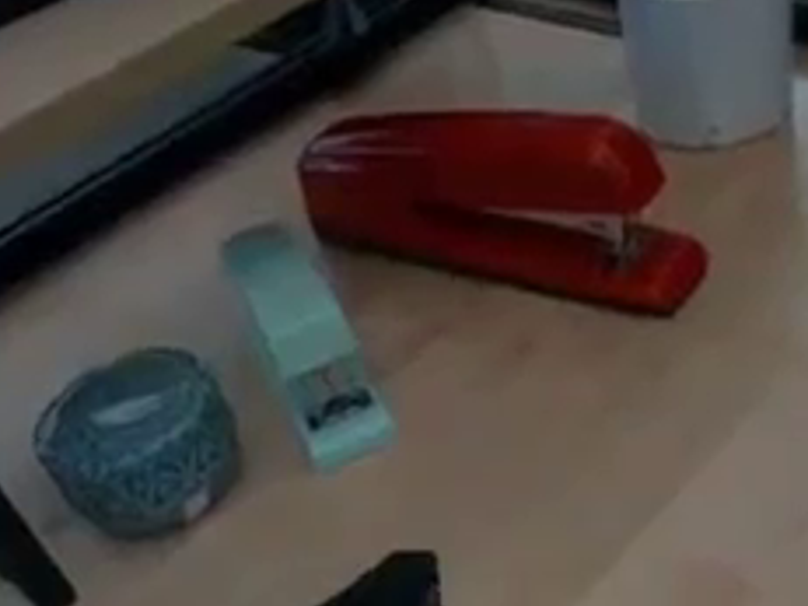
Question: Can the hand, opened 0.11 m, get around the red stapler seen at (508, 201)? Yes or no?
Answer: yes

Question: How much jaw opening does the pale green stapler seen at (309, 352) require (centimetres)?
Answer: roughly 3.0 cm

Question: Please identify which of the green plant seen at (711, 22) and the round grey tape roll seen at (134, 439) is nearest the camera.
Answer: The round grey tape roll.

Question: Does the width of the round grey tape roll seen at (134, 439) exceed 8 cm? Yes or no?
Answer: no

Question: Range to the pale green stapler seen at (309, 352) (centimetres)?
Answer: It's roughly 37.8 cm from the lens.

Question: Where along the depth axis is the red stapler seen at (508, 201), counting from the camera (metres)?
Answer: Maybe 0.433 m.

